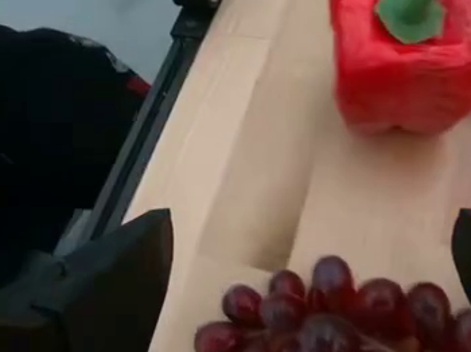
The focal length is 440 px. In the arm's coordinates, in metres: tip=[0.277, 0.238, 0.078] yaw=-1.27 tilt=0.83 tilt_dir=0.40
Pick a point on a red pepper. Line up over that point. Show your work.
Red pepper: at (408, 34)
Going straight down, the gripper lands at: (316, 278)
Offset right in the image ≈ 0.037 m
Offset up in the image ≈ 0.076 m
Image right, in the arm's axes = (cos(yaw), sin(yaw)) = (cos(-1.27), sin(-1.27)) = (0.296, -0.955)
Image up, in the arm's axes = (-sin(yaw), cos(yaw)) = (0.955, 0.296)
Move = offset right · image right + offset up · image up = 0.037 · (0.296, -0.955) + 0.076 · (0.955, 0.296) = (0.084, -0.013) m
New position = tip + move = (0.277, 0.238) + (0.084, -0.013) = (0.361, 0.225) m
Distance to move = √(0.084² + (-0.013)²) = 0.085 m
Already lined up (within 0.02 m)? 0.085 ≥ 0.02, so no
